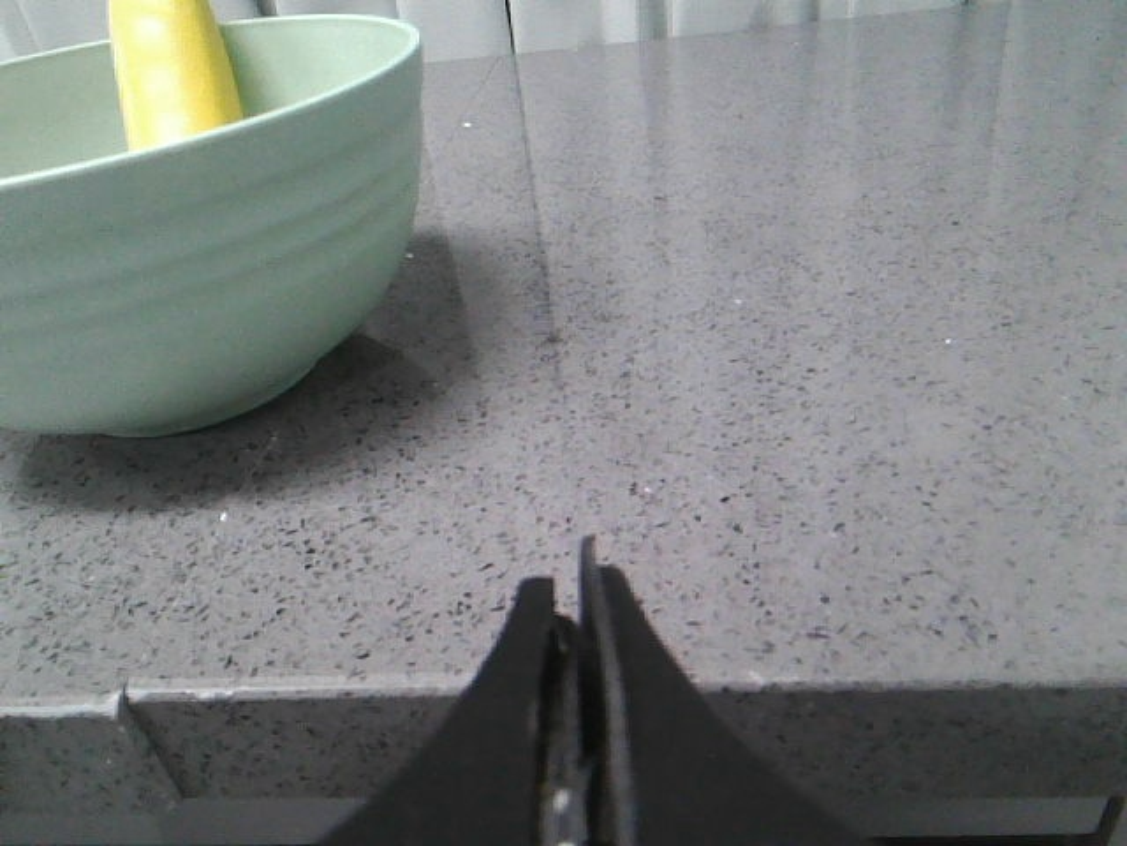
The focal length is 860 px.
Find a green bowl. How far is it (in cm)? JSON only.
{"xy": [196, 247], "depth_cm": 20.7}
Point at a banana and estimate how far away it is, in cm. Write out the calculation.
Pixel: (169, 74)
Opposite edges: (117, 77), (229, 55)
Size in pixels = sqrt((229 - 117)**2 + (77 - 55)**2) = 114 px
True size ~ 4.0 cm
Depth = focal length * true size / size in pixels = 860 * 4.0 / 114 = 30.2 cm
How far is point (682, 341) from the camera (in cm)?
29.4
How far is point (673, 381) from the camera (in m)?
0.273
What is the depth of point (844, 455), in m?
0.233
